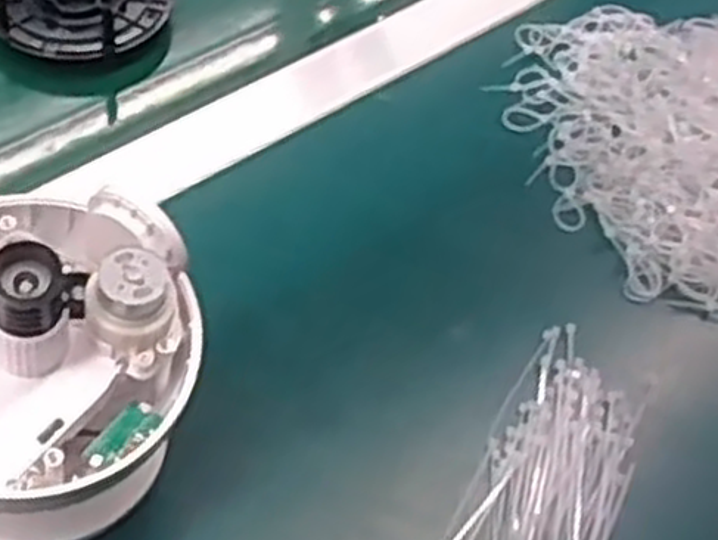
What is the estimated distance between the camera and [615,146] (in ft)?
1.83

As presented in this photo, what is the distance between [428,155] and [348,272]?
89mm

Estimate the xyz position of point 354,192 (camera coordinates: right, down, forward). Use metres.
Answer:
(-0.003, -0.038, 0.534)

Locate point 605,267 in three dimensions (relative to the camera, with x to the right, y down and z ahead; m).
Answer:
(0.114, -0.002, 0.525)

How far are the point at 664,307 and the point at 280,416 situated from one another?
18.7 centimetres

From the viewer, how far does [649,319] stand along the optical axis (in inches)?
20.01

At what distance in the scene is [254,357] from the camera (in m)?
0.46

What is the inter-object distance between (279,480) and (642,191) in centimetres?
23.2

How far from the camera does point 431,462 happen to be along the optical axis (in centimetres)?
44.8

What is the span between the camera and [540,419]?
1.526 ft

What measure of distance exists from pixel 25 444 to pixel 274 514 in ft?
0.36

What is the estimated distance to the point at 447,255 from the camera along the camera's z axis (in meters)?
0.52

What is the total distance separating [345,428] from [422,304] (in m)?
0.08

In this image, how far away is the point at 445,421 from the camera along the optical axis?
46.0cm

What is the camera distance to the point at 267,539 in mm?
418

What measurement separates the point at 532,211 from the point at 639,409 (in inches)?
4.47

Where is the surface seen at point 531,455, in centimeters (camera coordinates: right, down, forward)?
(6.8, 7.4, 45.3)

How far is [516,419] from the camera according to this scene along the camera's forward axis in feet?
1.52
